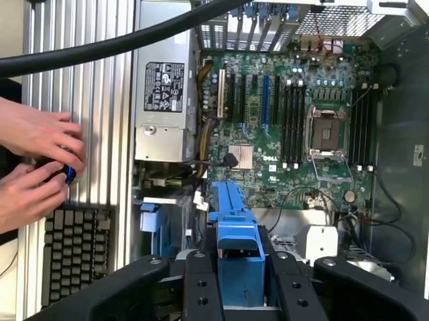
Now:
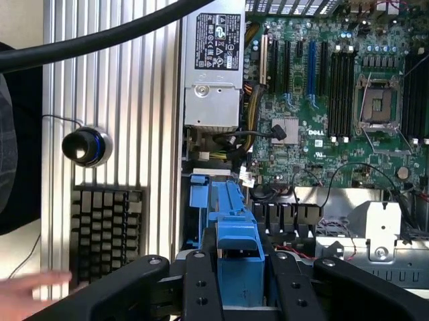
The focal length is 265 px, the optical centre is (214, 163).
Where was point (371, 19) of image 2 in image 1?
[321, 55]
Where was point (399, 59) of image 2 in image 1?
[346, 92]
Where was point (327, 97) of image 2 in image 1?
[280, 126]
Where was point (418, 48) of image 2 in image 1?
[362, 83]
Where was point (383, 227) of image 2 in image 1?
[321, 249]
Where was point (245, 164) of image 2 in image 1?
[200, 188]
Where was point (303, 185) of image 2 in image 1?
[258, 206]
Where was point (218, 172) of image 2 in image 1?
[165, 201]
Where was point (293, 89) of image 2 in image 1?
[249, 118]
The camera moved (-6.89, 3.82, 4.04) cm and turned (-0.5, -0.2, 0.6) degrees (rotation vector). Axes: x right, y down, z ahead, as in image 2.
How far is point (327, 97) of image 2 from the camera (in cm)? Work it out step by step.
Same point in image 1: (280, 126)
Lens distortion: small
Without the rotation = (280, 126) rotated by (0.5, 0.2, -0.6) degrees = (281, 123)
Parallax in x = 281 - 327 = -46 px
Pixels from centre = 281 - 214 = 67 px
Depth = (focal length * move right - pixels from centre * move ahead) / parallax = (265 * (-6.89) - 67 * 4.04) / (-46) = (-1825.85 - 270.68) / (-46) = -2096.53 / (-46) = 45.6 cm
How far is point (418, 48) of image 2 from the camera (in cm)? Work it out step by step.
Same point in image 1: (362, 83)
Lens distortion: small
Without the rotation = (362, 83) rotated by (0.5, 0.2, -0.6) degrees = (363, 79)
Parallax in x = 363 - 418 = -55 px
Pixels from centre = 363 - 214 = 149 px
Depth = (focal length * move right - pixels from centre * move ahead) / parallax = (265 * (-6.89) - 149 * 4.04) / (-55) = (-1825.85 - 601.96) / (-55) = -2427.81 / (-55) = 44.1 cm
